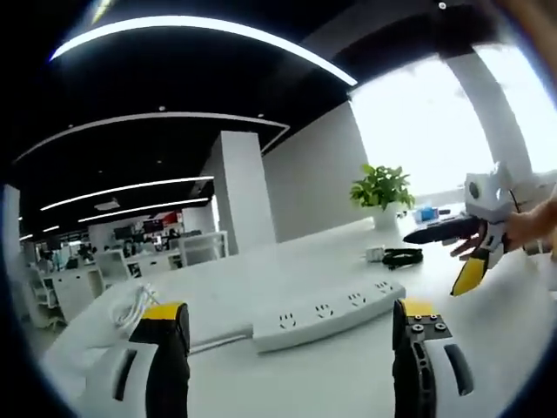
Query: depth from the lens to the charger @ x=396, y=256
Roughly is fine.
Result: The charger @ x=396, y=256 sits about 36 cm away.
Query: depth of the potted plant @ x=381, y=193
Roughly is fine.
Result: The potted plant @ x=381, y=193 sits about 84 cm away.
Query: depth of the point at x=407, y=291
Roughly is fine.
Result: The point at x=407, y=291 sits about 22 cm away.
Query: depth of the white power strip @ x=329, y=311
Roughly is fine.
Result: The white power strip @ x=329, y=311 sits about 20 cm away.
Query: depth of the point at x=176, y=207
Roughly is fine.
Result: The point at x=176, y=207 sits about 450 cm away.
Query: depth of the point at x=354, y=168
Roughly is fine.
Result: The point at x=354, y=168 sits about 231 cm away.
